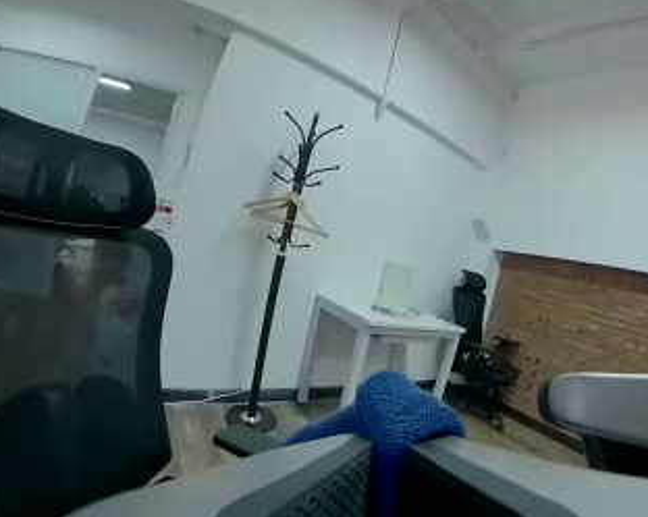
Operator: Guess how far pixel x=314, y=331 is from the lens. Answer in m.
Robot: About 2.02 m.
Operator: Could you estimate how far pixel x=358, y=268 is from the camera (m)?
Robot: About 2.15 m.
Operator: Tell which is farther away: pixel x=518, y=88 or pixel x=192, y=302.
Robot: Pixel x=518, y=88, by depth.
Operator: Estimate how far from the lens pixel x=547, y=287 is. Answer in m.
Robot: 2.23 m, roughly.
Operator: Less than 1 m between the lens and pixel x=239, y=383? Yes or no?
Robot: No.
